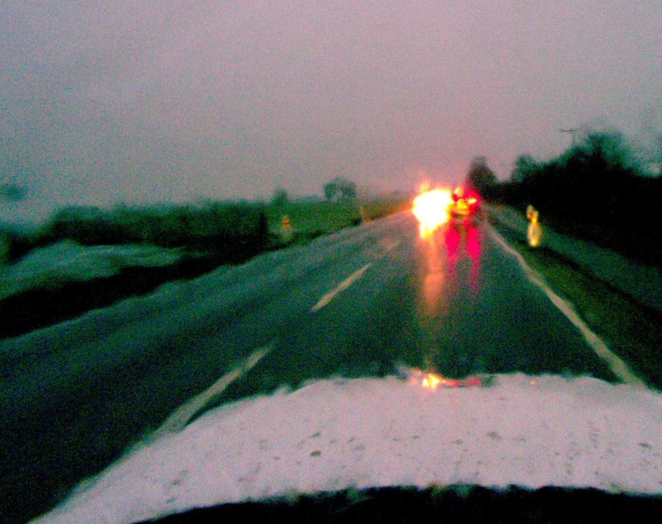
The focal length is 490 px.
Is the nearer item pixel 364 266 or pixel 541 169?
pixel 364 266

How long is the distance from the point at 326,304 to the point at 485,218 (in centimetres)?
1773

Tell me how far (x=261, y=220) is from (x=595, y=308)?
21305 mm

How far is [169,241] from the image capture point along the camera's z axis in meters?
32.8

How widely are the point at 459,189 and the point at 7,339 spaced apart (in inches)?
763

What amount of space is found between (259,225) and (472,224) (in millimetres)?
10304

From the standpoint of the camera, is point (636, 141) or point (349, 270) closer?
point (349, 270)

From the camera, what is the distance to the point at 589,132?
30919 millimetres

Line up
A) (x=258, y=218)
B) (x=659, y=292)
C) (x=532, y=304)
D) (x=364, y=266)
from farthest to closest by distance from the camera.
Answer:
1. (x=258, y=218)
2. (x=364, y=266)
3. (x=659, y=292)
4. (x=532, y=304)

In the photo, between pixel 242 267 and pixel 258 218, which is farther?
pixel 258 218

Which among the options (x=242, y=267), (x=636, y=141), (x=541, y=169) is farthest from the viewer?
(x=541, y=169)

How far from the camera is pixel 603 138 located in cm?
3027

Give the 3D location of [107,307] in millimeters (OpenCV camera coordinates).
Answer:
(-3341, 630, 8874)

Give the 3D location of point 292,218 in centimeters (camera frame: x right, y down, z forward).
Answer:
(-127, -161, 1859)

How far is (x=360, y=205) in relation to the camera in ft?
106

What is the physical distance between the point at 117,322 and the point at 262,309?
1.97m

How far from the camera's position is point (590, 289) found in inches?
292

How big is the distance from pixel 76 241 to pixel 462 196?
29653 mm

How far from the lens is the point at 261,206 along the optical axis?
1032 inches

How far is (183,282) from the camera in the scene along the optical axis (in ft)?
35.6

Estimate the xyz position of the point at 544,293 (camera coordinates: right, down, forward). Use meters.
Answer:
(3.25, 0.53, 7.06)

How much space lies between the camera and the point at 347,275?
921cm

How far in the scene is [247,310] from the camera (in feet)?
24.2
